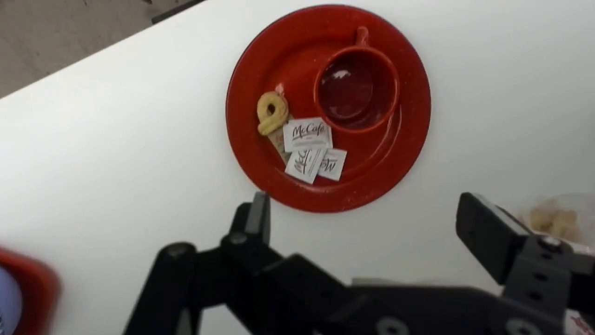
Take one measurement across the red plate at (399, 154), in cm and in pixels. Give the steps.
Real size ≈ 26.6 cm
Opposite edges: (226, 105), (430, 112)
Apparent size = √((430 - 226)² + (112 - 105)²) = 204 px
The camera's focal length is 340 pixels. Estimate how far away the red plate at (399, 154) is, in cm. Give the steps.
Depth = focal length · real size / apparent size = 340 · 26.6 / 204 = 44.3 cm
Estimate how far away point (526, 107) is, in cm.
45.7
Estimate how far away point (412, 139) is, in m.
0.456
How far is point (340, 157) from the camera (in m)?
0.465
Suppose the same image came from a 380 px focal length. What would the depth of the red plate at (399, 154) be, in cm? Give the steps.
Depth = focal length · real size / apparent size = 380 · 26.6 / 204 = 49.5 cm
